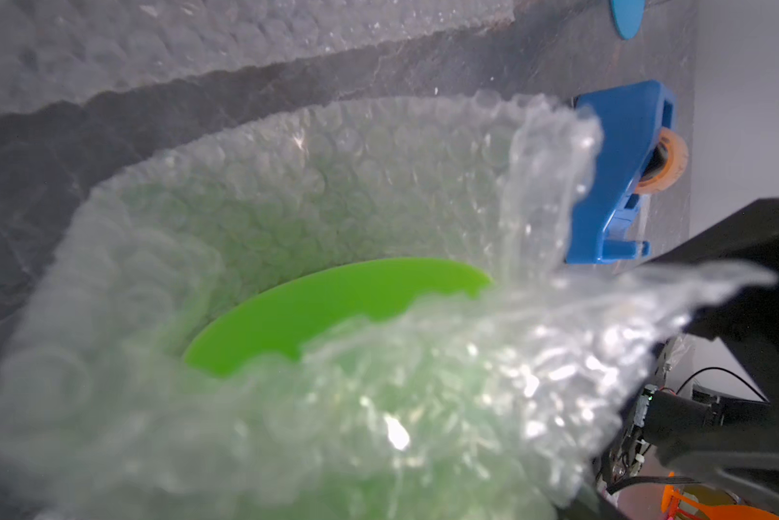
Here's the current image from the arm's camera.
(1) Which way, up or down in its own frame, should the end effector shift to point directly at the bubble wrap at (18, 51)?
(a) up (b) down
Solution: (a) up
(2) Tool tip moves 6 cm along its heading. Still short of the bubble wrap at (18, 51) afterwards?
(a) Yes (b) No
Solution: (b) No
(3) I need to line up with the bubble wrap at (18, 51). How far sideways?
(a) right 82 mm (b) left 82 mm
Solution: (b) left 82 mm
